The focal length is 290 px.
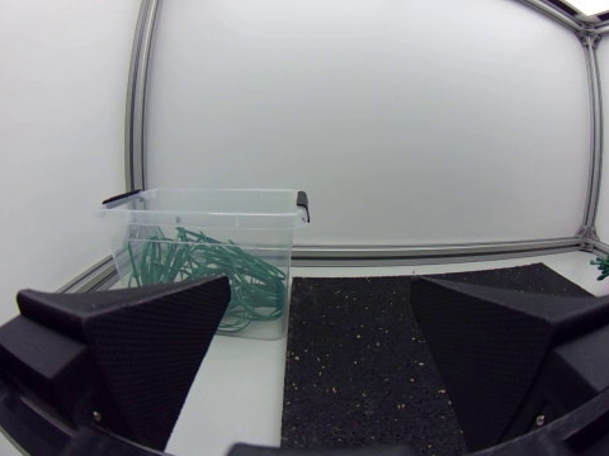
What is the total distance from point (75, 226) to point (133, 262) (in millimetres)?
201

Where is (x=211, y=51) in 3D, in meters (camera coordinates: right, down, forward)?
(-0.215, -0.390, 0.532)

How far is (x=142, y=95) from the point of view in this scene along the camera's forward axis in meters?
0.516

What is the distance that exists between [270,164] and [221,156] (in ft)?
0.369

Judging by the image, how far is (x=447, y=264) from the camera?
61.1 cm

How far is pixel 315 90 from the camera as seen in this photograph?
22.09 inches

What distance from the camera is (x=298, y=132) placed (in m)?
0.586

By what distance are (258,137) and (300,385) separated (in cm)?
49.0

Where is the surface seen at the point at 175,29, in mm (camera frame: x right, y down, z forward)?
(-315, -461, 512)

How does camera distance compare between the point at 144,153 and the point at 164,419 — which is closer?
the point at 164,419

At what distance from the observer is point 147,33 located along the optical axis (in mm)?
471

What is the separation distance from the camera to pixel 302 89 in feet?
1.839

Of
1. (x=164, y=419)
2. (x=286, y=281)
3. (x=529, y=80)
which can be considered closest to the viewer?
(x=164, y=419)

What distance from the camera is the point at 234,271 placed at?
326mm

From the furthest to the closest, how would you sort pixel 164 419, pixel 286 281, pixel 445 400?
pixel 286 281, pixel 445 400, pixel 164 419

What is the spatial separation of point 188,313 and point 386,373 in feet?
0.899

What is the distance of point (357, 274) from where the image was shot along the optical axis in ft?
1.903

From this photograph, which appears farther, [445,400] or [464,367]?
[445,400]

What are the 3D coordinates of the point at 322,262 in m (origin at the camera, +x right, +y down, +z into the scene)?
(0.039, 0.075, 0.616)

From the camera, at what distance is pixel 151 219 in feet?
0.981

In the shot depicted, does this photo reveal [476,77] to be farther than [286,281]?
Yes

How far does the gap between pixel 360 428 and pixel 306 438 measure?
0.162 feet

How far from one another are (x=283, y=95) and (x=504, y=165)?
22.73 inches
